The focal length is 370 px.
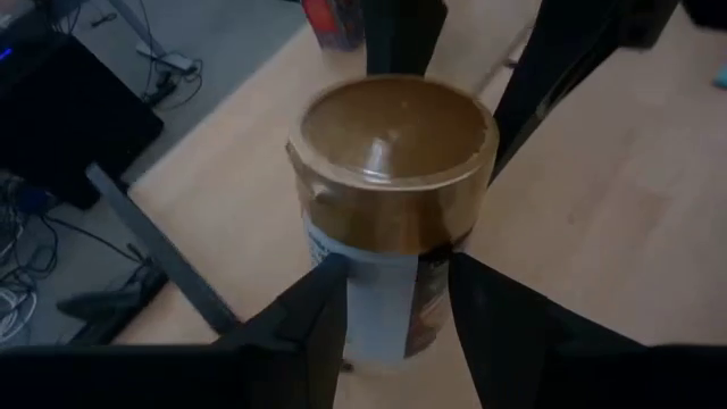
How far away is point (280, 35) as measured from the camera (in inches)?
82.96

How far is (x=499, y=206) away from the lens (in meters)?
0.36

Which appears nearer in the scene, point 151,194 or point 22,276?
point 151,194

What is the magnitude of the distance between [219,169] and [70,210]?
1982 mm

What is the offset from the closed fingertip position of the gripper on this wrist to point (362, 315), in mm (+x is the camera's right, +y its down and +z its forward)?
(-11, 15, 9)

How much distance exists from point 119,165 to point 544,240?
79.16 inches

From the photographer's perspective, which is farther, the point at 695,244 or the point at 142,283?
the point at 142,283

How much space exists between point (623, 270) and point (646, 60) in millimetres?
255

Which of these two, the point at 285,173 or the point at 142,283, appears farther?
the point at 142,283

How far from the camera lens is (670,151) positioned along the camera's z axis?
13.30 inches

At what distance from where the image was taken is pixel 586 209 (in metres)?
0.33

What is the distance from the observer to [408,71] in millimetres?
137

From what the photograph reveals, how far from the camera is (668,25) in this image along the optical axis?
1.358 ft

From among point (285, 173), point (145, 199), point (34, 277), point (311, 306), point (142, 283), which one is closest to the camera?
point (311, 306)

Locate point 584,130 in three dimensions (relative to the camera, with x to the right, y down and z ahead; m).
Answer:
(0.224, -0.080, 0.375)

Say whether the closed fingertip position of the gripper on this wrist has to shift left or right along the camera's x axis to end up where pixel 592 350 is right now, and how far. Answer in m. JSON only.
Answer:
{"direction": "right", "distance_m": 0.024}

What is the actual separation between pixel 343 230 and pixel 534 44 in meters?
0.07

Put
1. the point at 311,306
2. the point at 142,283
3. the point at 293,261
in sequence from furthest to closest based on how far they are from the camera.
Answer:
the point at 142,283 > the point at 293,261 > the point at 311,306

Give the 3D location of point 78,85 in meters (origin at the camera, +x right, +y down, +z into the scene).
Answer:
(-1.225, -0.522, 1.552)

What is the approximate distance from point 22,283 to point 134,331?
1736mm

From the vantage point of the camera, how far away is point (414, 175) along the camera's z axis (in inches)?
3.51

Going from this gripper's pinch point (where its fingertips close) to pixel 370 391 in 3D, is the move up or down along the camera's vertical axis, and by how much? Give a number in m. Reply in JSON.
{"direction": "down", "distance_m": 0.132}

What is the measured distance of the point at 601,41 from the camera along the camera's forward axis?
107 mm

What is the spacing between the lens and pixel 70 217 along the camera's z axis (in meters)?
1.74

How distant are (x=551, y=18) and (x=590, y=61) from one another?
27 mm

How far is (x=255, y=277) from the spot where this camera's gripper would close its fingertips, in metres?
0.14

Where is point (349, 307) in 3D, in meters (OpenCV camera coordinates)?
(-0.005, 0.032, 0.118)
